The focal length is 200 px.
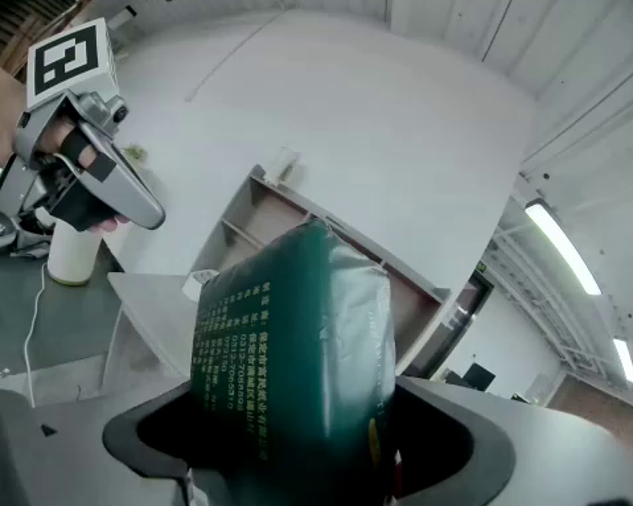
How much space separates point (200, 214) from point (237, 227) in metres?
0.31

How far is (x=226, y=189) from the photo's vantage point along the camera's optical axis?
93.8 cm

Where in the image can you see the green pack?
[295,389]

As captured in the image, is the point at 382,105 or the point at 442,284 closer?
the point at 442,284

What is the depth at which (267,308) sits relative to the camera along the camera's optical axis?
7.0 centimetres

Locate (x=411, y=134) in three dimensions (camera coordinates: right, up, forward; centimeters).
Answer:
(44.0, 55.8, 83.0)

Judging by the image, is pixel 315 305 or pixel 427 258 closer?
pixel 315 305

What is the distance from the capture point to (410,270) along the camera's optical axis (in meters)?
0.77

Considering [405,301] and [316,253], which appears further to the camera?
[405,301]

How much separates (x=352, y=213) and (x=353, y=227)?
62 mm

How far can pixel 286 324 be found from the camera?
63 mm

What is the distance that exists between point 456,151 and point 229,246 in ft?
3.79

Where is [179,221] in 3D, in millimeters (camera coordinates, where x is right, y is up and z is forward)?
(-752, 192, 966)

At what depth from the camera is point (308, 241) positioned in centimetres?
7.7

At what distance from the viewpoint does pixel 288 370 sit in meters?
0.06

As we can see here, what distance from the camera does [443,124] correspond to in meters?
0.81

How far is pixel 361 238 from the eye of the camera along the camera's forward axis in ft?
2.67

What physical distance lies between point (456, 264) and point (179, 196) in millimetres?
1428
